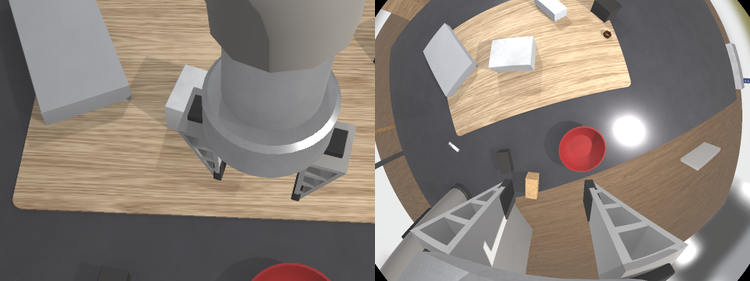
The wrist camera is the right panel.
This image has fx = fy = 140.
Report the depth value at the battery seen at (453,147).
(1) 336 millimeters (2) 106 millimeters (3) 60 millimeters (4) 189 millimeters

(1) 336 millimeters

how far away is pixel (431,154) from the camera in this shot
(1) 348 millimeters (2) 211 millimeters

(1) 348 millimeters

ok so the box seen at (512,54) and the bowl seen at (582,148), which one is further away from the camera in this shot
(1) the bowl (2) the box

(1) the bowl

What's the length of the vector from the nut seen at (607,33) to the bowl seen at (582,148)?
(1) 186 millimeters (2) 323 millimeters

(2) 323 millimeters

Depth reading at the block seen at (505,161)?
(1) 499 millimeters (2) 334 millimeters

(2) 334 millimeters

